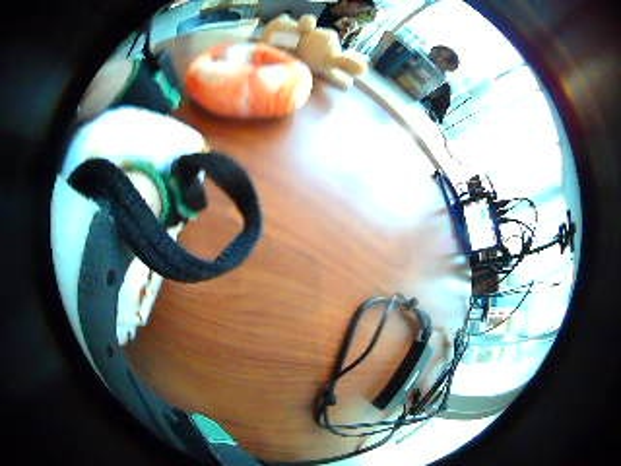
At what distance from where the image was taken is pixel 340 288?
0.388 ft

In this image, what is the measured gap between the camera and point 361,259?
13.5 centimetres

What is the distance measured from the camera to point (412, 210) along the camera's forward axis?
19.2cm

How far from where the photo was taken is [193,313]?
0.070m

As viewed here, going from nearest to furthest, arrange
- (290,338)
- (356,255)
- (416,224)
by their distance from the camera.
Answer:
(290,338) < (356,255) < (416,224)

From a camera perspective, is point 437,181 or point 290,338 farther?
point 437,181

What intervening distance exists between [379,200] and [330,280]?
0.111 metres

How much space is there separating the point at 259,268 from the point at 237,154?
4.05 inches

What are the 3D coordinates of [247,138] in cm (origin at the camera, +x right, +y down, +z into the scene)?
(-6.8, -8.6, 12.5)

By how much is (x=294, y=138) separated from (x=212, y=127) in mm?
90

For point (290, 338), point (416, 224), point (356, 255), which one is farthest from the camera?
point (416, 224)

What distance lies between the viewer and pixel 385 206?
16.9 centimetres

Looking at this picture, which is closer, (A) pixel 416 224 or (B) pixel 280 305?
(B) pixel 280 305

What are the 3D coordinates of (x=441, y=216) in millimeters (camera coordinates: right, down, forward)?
(242, -16, 225)

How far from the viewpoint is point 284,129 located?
14.6 cm

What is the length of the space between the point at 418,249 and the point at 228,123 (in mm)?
281

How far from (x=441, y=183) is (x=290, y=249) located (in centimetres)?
33.2

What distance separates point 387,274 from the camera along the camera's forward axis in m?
0.142

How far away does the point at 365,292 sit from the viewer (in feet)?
0.415

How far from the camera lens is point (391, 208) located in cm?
17.3

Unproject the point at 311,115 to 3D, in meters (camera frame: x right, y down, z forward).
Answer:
(-0.005, -0.149, 0.171)

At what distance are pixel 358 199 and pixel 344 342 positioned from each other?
0.142m
